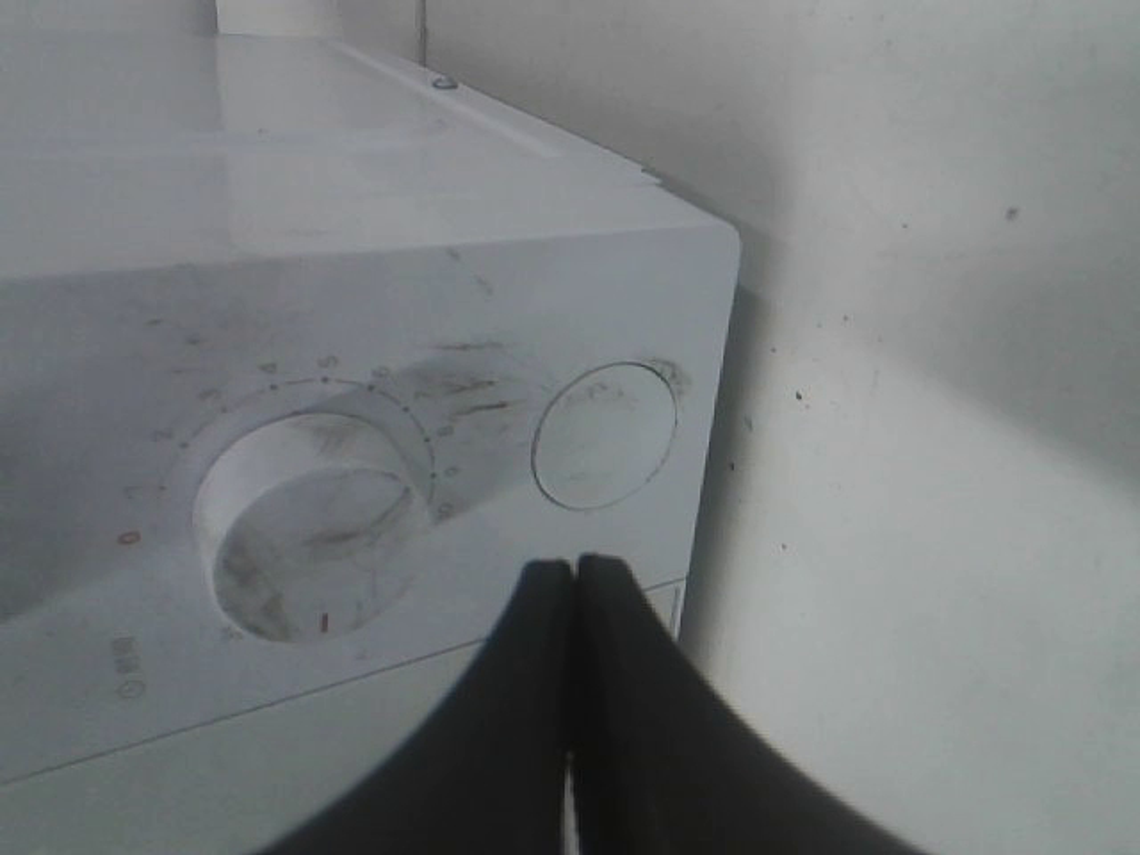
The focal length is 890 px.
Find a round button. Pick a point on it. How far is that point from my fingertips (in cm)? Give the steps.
Where the fingertips would meet: pixel (572, 624), depth ~ 12.0 cm
Round button: pixel (606, 437), depth ~ 19.1 cm
Ahead = object depth - fingertip depth = 19.1 - 12.0 = 7.1 cm
Right of the fingertips ~ 0.7 cm
Down from the fingertips ~ -2.2 cm
Straight-line distance = sqrt(ahead**2 + right**2 + down**2) = sqrt(7.1**2 + 0.7**2 + (-2.2)**2) = 7.5 cm
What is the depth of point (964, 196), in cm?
15.8
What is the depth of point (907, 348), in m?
0.174
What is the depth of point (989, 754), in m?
0.171
